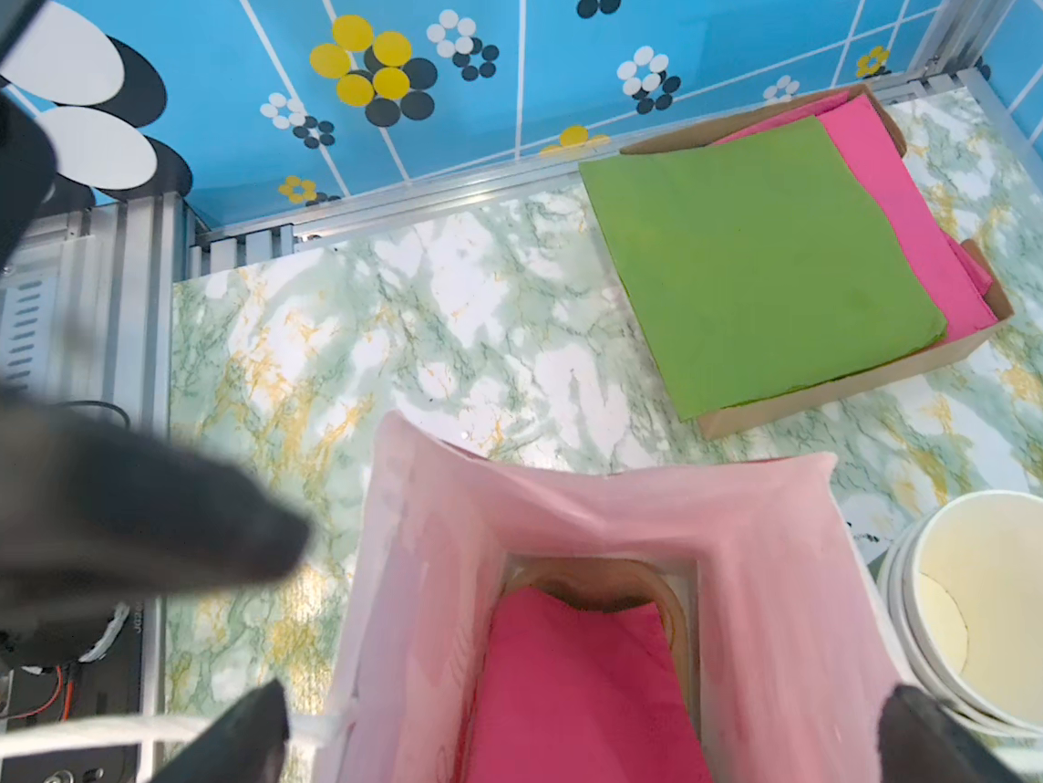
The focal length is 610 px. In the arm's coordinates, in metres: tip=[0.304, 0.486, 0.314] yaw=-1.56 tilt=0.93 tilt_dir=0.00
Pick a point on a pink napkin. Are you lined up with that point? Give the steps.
Pink napkin: pixel (952, 278)
Spot straight below the gripper: (555, 711)
Offset right in the picture ~ 0.267 m
Offset up in the picture ~ 0.252 m
Picture right, in the arm's axes = (cos(yaw), sin(yaw)) = (cos(-1.56), sin(-1.56)) = (0.011, -1.000)
Picture up, in the arm's axes = (-sin(yaw), cos(yaw)) = (1.000, 0.011)
Move = offset right * picture right + offset up * picture up = 0.267 * (0.011, -1.000) + 0.252 * (1.000, 0.011) = (0.255, -0.264) m
Goal = tip + move = (0.304, 0.486) + (0.255, -0.264) = (0.559, 0.222) m
Length of the move = sqrt(0.255**2 + (-0.264)**2) = 0.367 m
Lined up (within 0.02 m)? 0.367 >= 0.02, so no
